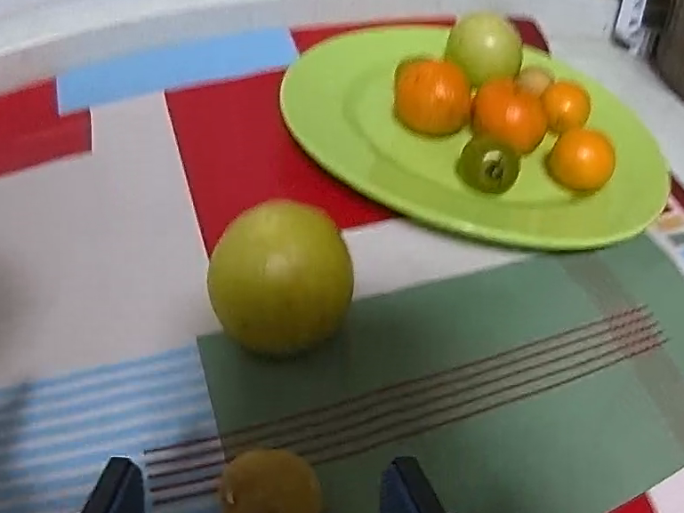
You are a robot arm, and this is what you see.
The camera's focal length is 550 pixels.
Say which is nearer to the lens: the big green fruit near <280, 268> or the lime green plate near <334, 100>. the big green fruit
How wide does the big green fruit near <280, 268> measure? ~4.6 centimeters
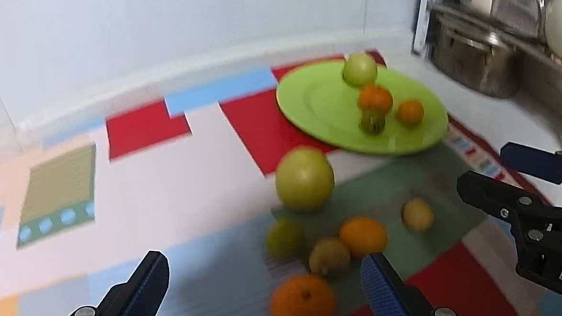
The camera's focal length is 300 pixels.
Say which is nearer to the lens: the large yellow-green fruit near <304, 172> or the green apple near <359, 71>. the large yellow-green fruit
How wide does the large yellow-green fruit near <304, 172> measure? ~4.6 centimeters
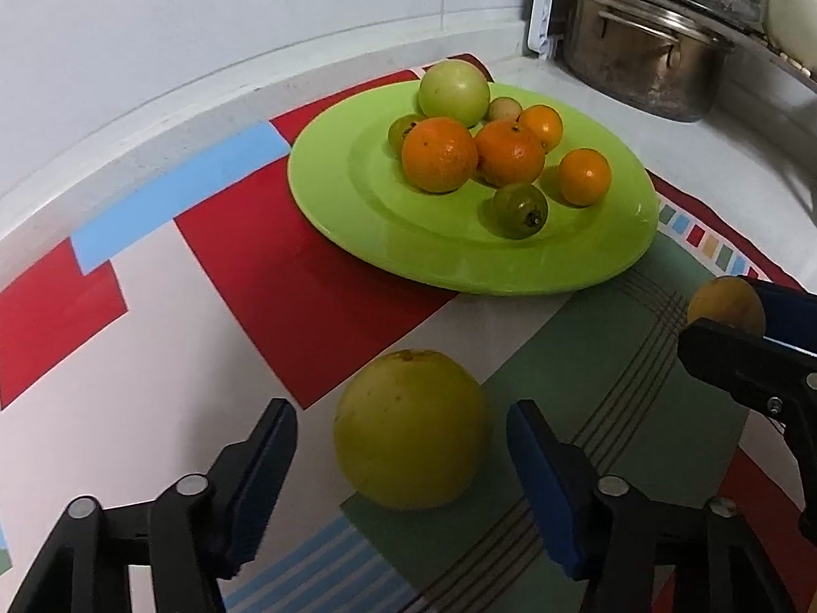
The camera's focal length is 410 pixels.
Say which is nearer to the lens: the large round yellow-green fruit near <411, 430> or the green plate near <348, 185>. the large round yellow-green fruit
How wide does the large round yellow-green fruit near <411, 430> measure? ~4.4 centimeters
